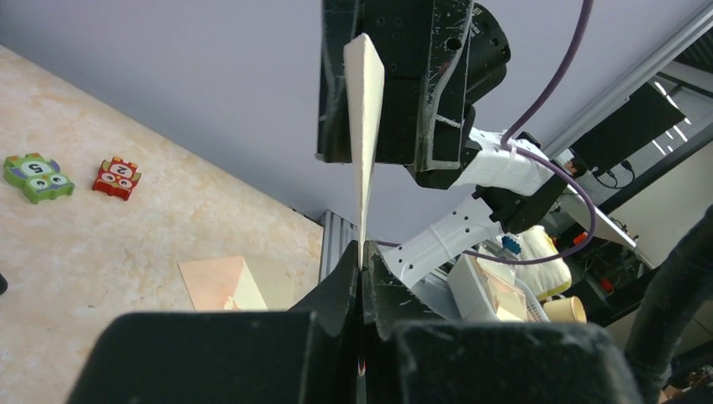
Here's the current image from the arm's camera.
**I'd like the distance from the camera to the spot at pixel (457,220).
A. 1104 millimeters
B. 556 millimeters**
B

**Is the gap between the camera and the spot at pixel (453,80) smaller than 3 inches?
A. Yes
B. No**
B

